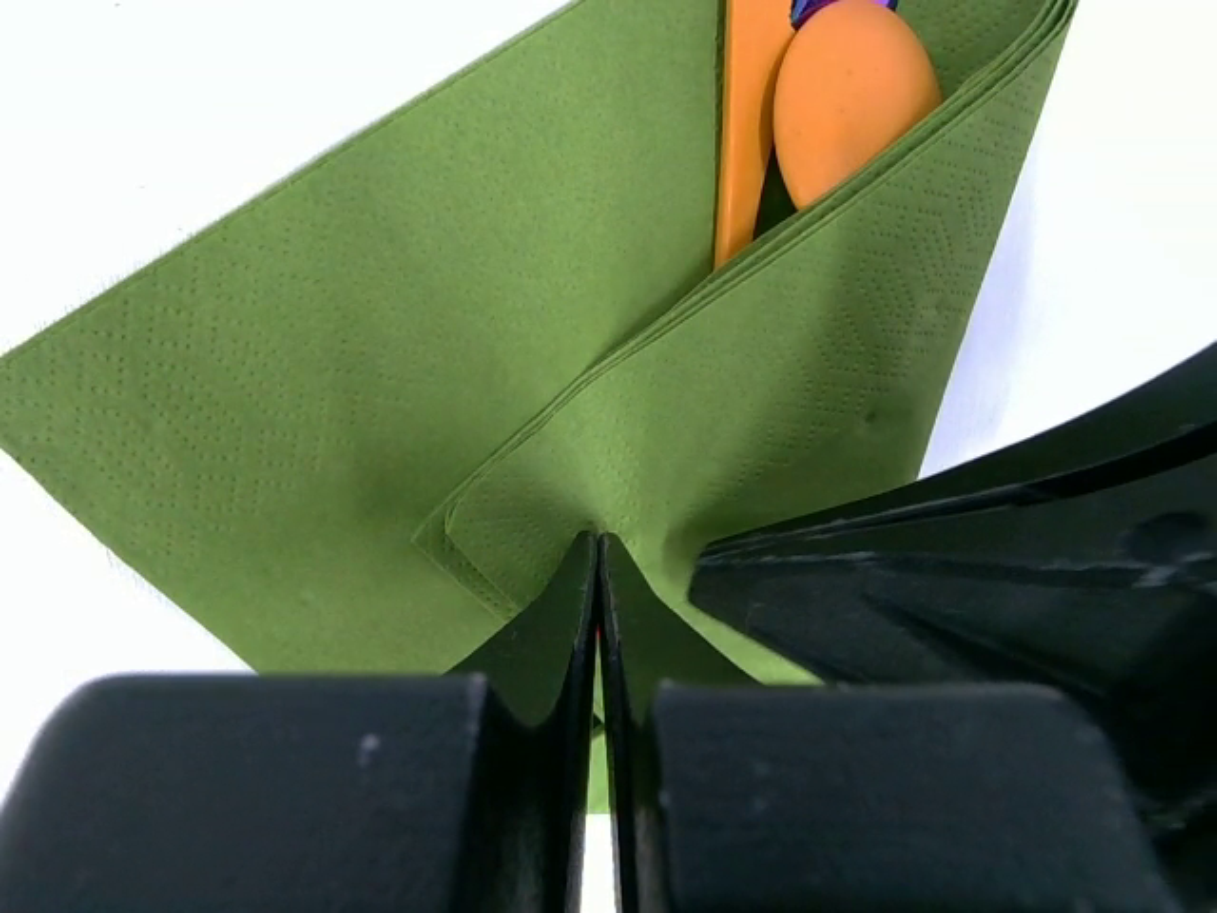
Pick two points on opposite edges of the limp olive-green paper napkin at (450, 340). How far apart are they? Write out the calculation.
True span ≈ 15.7 cm
Edges: (33, 340), (959, 340)
Apparent span = 959 − 33 = 926 px
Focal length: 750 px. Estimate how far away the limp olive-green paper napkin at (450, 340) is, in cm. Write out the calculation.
Distance from the camera = focal length × true span ÷ apparent span = 750 × 15.7 ÷ 926 = 12.7 cm
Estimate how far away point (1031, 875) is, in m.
0.03
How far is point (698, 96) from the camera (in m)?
0.13
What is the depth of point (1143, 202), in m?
0.19
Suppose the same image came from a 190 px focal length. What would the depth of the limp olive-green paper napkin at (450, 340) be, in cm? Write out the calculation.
Distance from the camera = focal length × true span ÷ apparent span = 190 × 15.7 ÷ 926 = 3.2 cm
